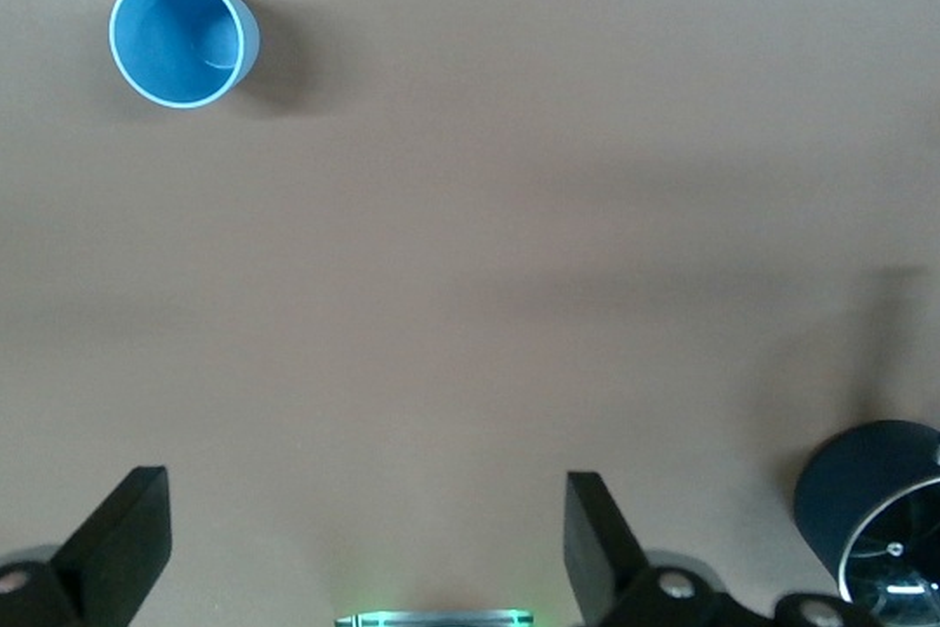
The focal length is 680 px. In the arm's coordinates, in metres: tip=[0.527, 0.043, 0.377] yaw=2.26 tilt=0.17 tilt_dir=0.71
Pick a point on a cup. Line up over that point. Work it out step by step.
Cup: at (183, 35)
Where the gripper would land: (397, 183)
Error right in the picture ≈ -0.152 m
Error up in the picture ≈ 0.113 m
Picture right, in the arm's axes = (cos(yaw), sin(yaw)) = (cos(2.26), sin(2.26)) = (-0.636, 0.772)
Picture up, in the arm's axes = (-sin(yaw), cos(yaw)) = (-0.772, -0.636)
Move = error right × picture right + error up × picture up = -0.152 × (-0.636, 0.772) + 0.113 × (-0.772, -0.636) = (0.009, -0.189) m
Target = tip + move = (0.527, 0.043) + (0.009, -0.189) = (0.536, -0.146) m
Distance to move = √(0.009² + (-0.189)²) = 0.189 m
Lined up before moving (within 0.02 m)? 0.189 ≥ 0.02, so no
